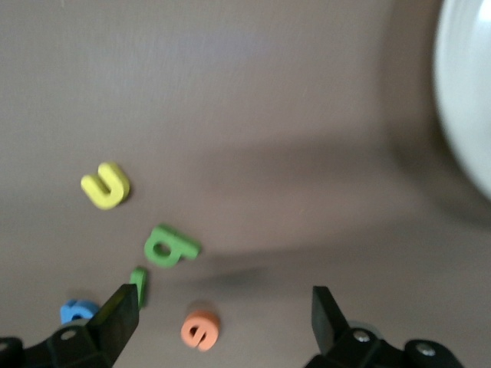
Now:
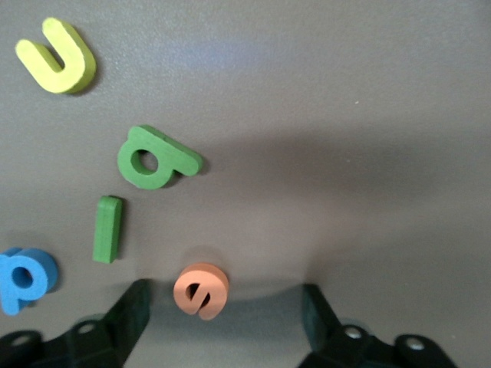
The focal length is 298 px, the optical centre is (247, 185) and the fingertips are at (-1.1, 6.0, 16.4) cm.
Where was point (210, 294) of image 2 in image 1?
[206, 332]
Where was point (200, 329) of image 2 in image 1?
[199, 357]
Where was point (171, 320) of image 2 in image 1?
[179, 351]
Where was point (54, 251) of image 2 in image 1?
[98, 302]
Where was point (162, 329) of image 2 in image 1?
[173, 358]
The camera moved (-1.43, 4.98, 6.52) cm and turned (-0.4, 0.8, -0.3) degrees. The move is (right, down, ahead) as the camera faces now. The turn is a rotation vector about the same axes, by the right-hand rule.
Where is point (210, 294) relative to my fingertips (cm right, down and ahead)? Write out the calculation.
In image 1: (206, 332)
Lens distortion: small, but the shift is too small to rely on once the turn is undone
Estimated depth ~ 13.8 cm
Right of the camera = (x - centre x) * depth / focal length = (210 - 247) * 13.8 / 298 = -1.7 cm
Down from the camera = (y - centre y) * depth / focal length = (294 - 185) * 13.8 / 298 = 5.0 cm
From the fingertips = (right, down, depth) - fingertips = (-1.7, 5.0, 13.8) - (-1.1, 6.0, 16.4) = (-0.6, -1.0, -2.6) cm
If I closed now, would that point be between the fingertips? maybe
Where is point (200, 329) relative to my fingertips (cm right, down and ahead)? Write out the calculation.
In image 1: (199, 357)
Lens distortion: small, but the shift is too small to rely on once the turn is undone
Estimated depth ~ 15.1 cm
Right of the camera = (x - centre x) * depth / focal length = (200 - 247) * 15.1 / 298 = -2.4 cm
Down from the camera = (y - centre y) * depth / focal length = (329 - 185) * 15.1 / 298 = 7.3 cm
From the fingertips = (right, down, depth) - fingertips = (-2.4, 7.3, 15.1) - (-1.1, 6.0, 16.4) = (-1.3, 1.3, -1.3) cm
If I closed now, would that point be between the fingertips? maybe
